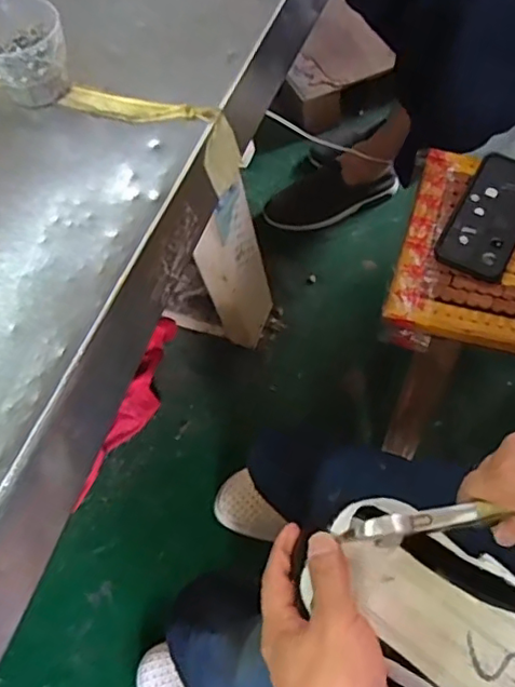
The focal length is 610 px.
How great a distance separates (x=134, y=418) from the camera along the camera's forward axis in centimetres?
111.5

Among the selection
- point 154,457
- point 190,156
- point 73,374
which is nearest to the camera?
point 73,374

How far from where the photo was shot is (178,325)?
3.747 ft

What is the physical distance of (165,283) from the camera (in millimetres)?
431

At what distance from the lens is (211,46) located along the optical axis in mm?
479

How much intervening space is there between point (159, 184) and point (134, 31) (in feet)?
0.511

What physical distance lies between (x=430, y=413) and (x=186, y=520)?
1.448 ft

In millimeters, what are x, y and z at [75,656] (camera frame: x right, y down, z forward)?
(-242, 446, 966)

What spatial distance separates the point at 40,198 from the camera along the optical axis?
0.436m

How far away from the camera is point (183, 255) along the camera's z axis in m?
0.441

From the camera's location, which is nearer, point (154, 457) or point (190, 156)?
point (190, 156)

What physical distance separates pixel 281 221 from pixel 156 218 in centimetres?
86.5

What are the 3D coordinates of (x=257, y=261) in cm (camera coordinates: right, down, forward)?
(1.3, -13.4, 100.5)

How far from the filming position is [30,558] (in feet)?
1.215

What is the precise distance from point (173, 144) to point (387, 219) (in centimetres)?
88.2

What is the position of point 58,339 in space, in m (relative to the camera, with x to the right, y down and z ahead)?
(-0.108, -0.003, 0.389)

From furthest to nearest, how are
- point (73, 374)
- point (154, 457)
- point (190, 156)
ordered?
point (154, 457)
point (190, 156)
point (73, 374)

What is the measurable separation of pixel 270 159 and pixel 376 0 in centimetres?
44.9

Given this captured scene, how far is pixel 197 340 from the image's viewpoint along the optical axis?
1141 mm

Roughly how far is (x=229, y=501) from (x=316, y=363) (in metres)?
0.299

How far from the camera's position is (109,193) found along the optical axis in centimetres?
42.9

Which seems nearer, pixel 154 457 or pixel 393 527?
pixel 393 527
